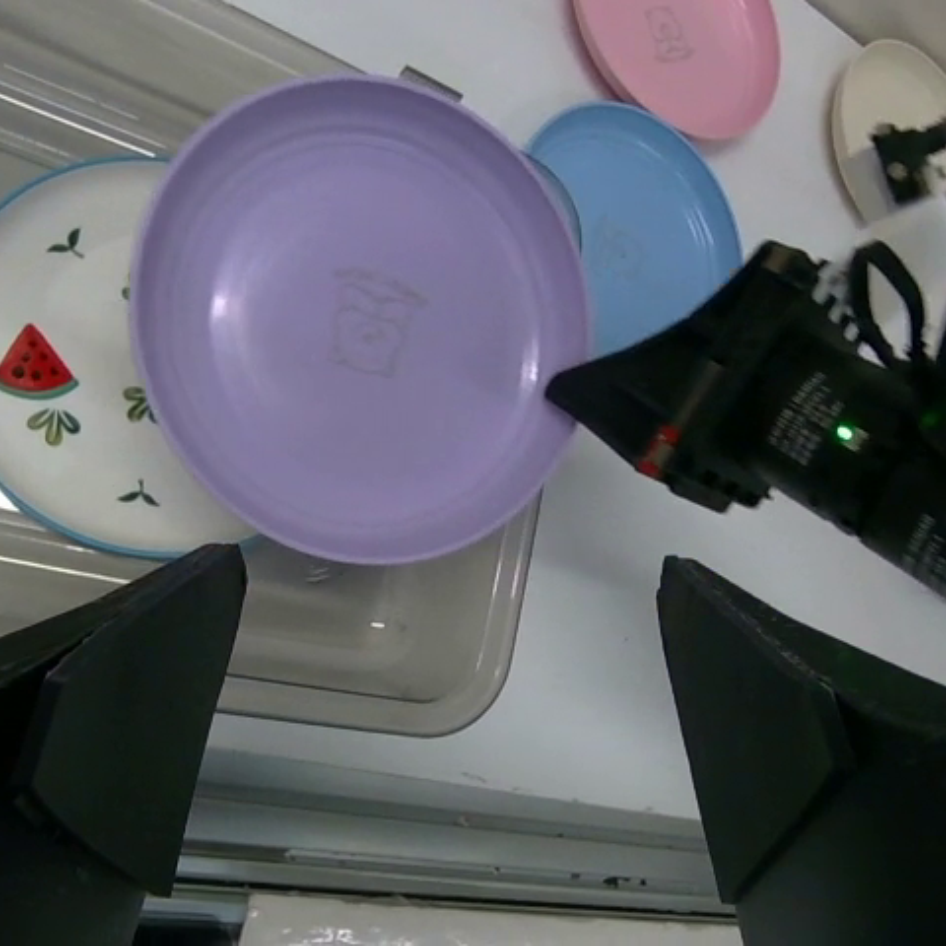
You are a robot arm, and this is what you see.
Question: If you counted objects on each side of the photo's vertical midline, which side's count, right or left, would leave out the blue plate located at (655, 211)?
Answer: Left

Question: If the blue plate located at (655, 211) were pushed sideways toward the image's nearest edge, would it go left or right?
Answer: Right

